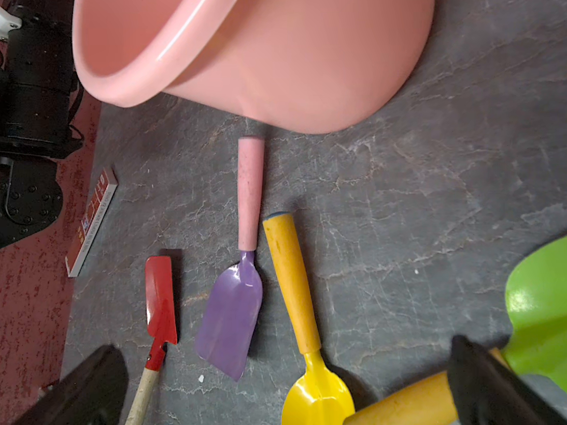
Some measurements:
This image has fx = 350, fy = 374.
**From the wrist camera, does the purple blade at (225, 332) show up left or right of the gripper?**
Left.

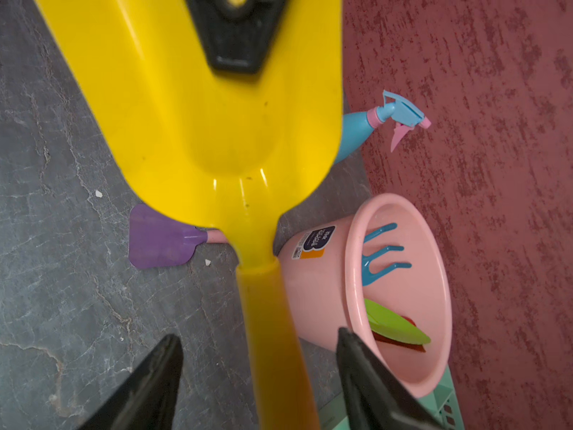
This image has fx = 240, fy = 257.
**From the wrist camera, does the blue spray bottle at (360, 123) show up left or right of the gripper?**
Right.

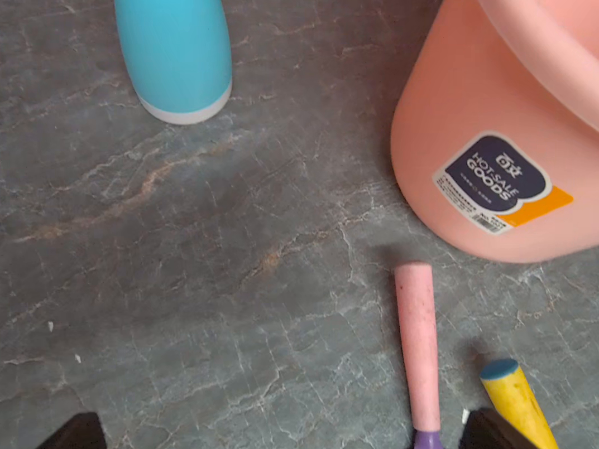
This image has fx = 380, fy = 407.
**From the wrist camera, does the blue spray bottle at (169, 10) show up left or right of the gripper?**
Left.

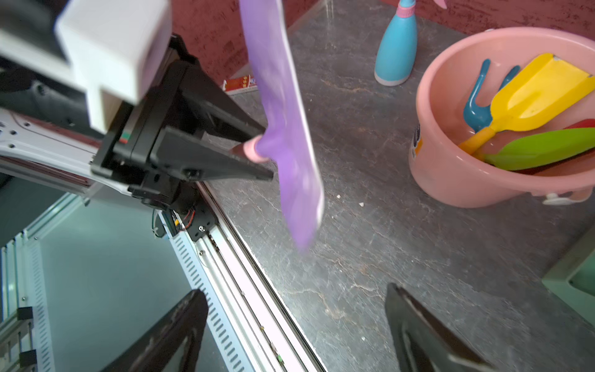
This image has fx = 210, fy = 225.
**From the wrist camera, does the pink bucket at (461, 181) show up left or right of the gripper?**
Right.

